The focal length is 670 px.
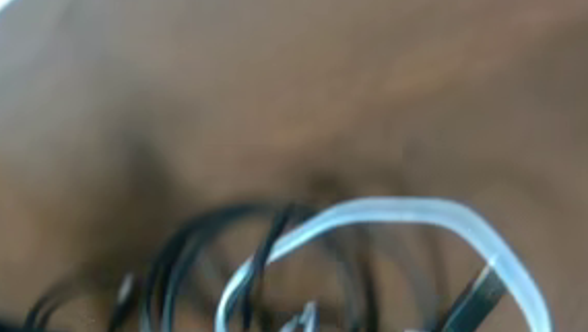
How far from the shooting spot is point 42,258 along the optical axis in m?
0.56

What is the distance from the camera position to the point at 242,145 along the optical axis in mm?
449

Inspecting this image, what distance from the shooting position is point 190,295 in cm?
43.1

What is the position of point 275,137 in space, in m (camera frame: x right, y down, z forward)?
(-0.012, -0.018, 0.433)

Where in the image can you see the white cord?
(405,211)

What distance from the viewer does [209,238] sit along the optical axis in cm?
43.8

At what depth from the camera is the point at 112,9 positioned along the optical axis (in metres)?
0.62

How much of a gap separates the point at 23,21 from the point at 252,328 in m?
0.51

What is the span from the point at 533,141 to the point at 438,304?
0.09 m

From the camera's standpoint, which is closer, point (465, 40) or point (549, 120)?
point (549, 120)

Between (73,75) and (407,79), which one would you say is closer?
(407,79)

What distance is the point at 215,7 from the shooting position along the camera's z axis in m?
0.52

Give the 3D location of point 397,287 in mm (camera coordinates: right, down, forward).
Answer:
(52, 62, 340)

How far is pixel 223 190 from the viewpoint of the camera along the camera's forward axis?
0.44 meters

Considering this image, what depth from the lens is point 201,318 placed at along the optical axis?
0.42m

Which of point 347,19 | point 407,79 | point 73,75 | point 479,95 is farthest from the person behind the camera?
point 73,75

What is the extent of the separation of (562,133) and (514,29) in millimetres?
65

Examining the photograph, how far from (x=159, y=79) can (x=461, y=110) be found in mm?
268
